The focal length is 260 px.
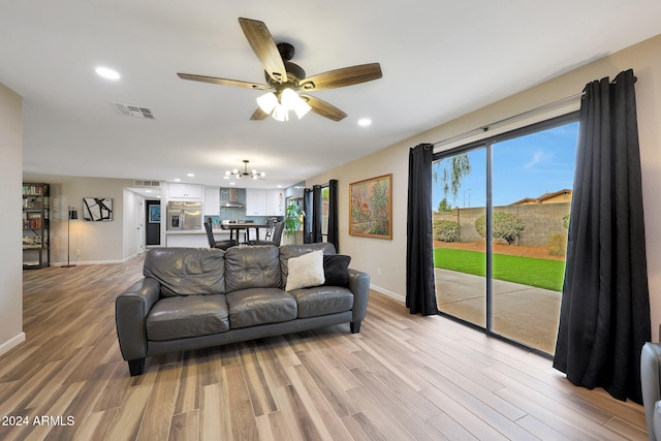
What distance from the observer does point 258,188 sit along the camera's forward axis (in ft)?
30.9

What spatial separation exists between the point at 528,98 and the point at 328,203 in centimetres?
416

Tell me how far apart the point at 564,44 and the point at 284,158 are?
167 inches

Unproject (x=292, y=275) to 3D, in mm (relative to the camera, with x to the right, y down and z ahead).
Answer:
(-421, 612, 2918)

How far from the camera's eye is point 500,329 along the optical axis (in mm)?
3016

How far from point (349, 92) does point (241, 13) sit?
3.90ft

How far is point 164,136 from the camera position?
380cm

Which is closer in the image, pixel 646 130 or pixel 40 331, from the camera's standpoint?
pixel 646 130

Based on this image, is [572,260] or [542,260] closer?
[572,260]

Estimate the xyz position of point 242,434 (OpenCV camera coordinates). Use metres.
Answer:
(-0.51, 1.24, 1.51)

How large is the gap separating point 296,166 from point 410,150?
9.71 ft

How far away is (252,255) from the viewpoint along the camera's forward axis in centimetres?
306

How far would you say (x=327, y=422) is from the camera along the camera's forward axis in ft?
5.27

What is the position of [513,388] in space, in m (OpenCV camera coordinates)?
(1.36, 1.25, 1.94)

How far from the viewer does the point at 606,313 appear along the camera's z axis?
6.05 feet

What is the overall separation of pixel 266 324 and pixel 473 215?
344 cm

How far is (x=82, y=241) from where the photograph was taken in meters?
7.04

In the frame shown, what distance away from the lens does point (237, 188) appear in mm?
9109

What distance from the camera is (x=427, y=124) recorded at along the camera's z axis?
11.0 ft

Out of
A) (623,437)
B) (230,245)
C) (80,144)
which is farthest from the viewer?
(230,245)

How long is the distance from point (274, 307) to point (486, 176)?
267 cm

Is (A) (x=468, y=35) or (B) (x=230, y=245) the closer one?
(A) (x=468, y=35)

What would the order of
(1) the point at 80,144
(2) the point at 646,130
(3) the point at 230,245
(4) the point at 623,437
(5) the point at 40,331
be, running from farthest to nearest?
(3) the point at 230,245 > (1) the point at 80,144 > (5) the point at 40,331 > (2) the point at 646,130 > (4) the point at 623,437
